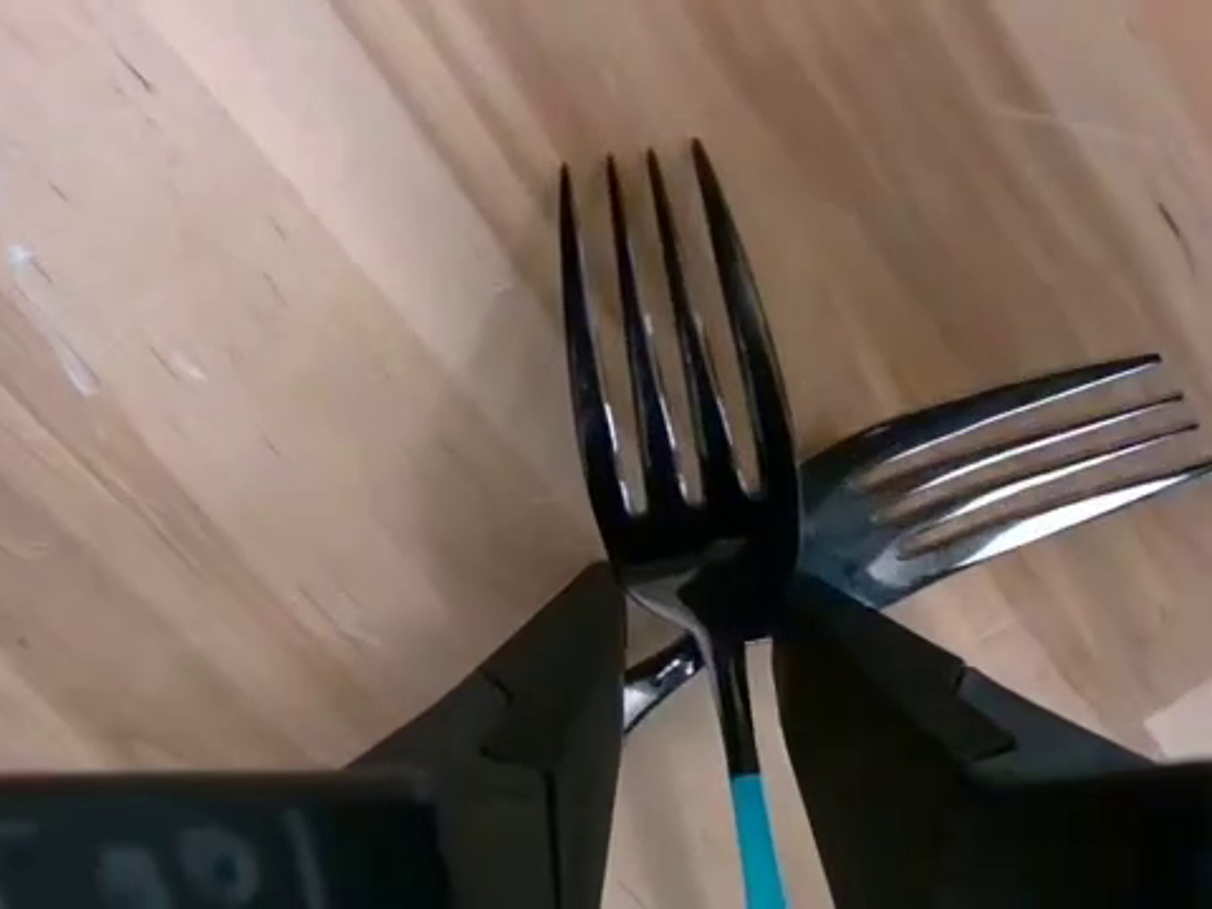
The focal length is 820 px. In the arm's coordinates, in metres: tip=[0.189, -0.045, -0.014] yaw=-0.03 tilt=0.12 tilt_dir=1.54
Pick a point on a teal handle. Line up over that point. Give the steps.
Teal handle: pixel (756, 844)
Where the gripper would land: (707, 596)
Offset right in the picture: about 0.006 m
Offset up in the picture: about -0.028 m
Picture right, in the arm's axes = (cos(yaw), sin(yaw)) = (cos(-0.03), sin(-0.03)) = (1.000, -0.030)
Picture up, in the arm's axes = (-sin(yaw), cos(yaw)) = (0.030, 1.000)
Move = offset right * picture right + offset up * picture up = 0.006 * (1.000, -0.030) + (-0.028) * (0.030, 1.000) = (0.005, -0.028) m
New position = tip + move = (0.189, -0.045) + (0.005, -0.028) = (0.194, -0.073) m
Length of the move = sqrt(0.005^2 + (-0.028)^2) = 0.028 m
Lined up already (within 0.02 m)? 0.028 >= 0.02, so no
